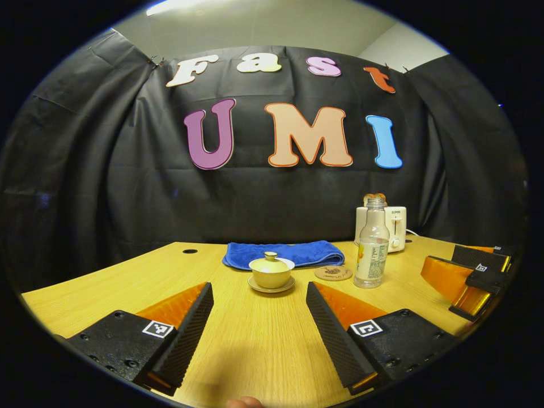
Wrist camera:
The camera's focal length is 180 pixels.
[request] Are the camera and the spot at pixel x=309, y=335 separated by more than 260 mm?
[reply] nope
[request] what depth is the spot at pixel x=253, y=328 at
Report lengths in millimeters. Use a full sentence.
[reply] Seen from the camera, the spot at pixel x=253, y=328 lies at a depth of 183 mm.
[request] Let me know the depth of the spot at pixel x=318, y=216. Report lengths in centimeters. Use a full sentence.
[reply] Along the camera's viewing axis, the spot at pixel x=318, y=216 is 67.8 cm out.
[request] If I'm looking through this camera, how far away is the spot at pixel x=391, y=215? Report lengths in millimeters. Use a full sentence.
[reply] The z-distance from the camera to the spot at pixel x=391, y=215 is 460 mm.
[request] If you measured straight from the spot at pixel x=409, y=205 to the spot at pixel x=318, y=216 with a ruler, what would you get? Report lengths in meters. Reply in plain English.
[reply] Straight-line distance, the spot at pixel x=409, y=205 to the spot at pixel x=318, y=216: 0.482 m.
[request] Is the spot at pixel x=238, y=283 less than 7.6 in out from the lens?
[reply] nope
